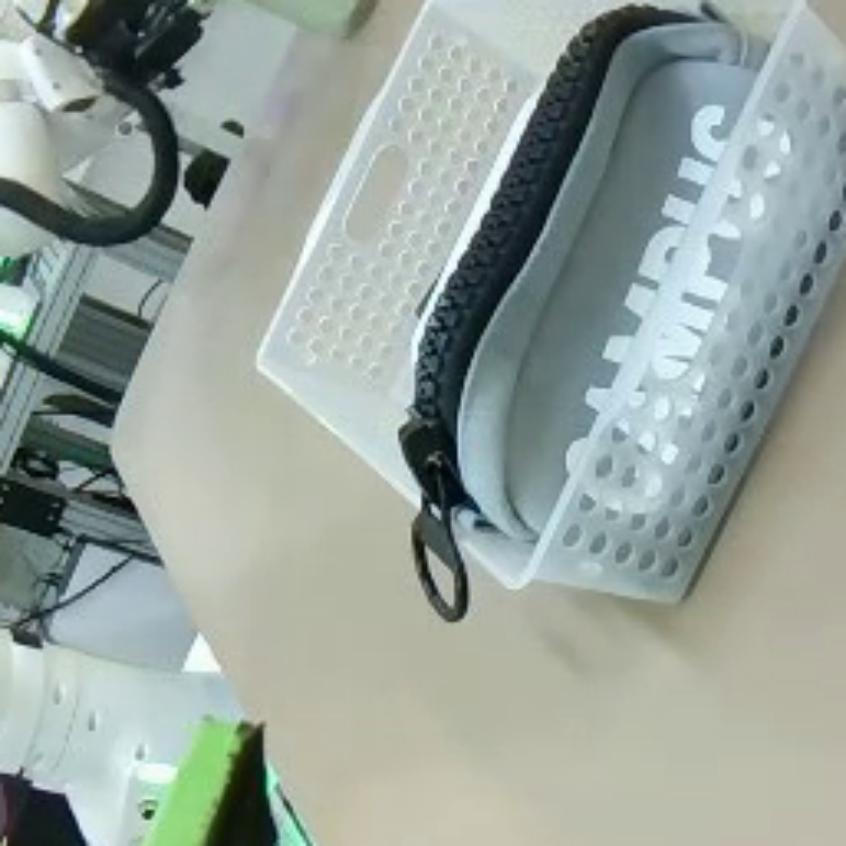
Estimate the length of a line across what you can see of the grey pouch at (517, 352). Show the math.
Actual size ≈ 21.6 cm
Edge pixels: (416, 570), (675, 16)
Size in pixels = sqrt((675 - 416)^2 + (570 - 16)^2) = 612 px
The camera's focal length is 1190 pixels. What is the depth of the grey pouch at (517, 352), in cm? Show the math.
Distance from the camera = focal length * actual size / size in pixels = 1190 * 21.6 / 612 = 42.0 cm
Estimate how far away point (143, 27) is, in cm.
88.2
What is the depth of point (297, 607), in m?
0.63
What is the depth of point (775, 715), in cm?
35.9
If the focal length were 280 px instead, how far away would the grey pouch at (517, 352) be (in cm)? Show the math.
Distance from the camera = focal length * actual size / size in pixels = 280 * 21.6 / 612 = 9.9 cm
